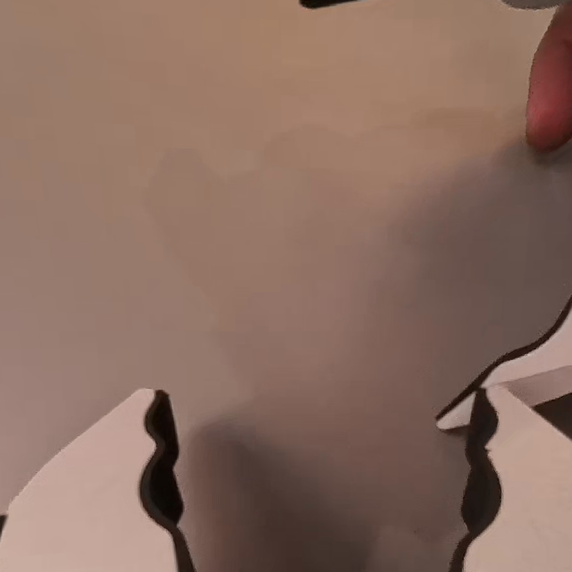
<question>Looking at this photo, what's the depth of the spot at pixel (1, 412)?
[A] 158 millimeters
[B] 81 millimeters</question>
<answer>A</answer>
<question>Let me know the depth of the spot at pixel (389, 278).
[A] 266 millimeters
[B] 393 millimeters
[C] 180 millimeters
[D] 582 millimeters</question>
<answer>C</answer>
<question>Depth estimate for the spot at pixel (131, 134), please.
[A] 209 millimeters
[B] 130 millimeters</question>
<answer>A</answer>
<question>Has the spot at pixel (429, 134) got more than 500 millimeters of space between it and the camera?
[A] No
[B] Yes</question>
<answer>A</answer>
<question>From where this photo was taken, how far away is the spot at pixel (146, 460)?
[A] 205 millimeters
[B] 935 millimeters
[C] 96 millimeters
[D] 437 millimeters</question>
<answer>C</answer>
